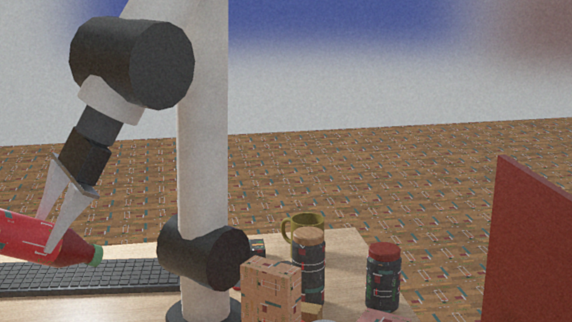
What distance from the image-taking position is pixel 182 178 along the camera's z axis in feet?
3.544

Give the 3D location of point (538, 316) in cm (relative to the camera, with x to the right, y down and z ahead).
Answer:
(55.4, 33.9, 149.6)

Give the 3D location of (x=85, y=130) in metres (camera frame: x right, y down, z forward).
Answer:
(-0.251, -0.038, 0.848)

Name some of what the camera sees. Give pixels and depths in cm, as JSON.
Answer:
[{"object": "jar", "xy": [383, 277], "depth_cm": 121.4}, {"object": "keyboard", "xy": [67, 279], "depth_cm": 133.4}, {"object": "bottle", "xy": [26, 239], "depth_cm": 84.5}]

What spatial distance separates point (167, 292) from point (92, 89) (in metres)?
0.596

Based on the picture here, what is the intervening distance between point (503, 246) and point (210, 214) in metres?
0.855

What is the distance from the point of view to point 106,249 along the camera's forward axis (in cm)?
150.5

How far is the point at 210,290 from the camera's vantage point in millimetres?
1126

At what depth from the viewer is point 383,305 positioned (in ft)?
4.040

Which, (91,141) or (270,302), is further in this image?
(270,302)

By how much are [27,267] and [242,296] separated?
0.574 m

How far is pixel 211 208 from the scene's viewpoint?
1.086 meters

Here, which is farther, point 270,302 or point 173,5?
point 270,302

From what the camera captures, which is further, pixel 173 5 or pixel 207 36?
pixel 207 36

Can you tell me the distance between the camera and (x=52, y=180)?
89.4 cm

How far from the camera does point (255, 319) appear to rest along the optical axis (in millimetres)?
1039

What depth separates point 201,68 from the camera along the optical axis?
3.348 feet

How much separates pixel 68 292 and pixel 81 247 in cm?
44.7
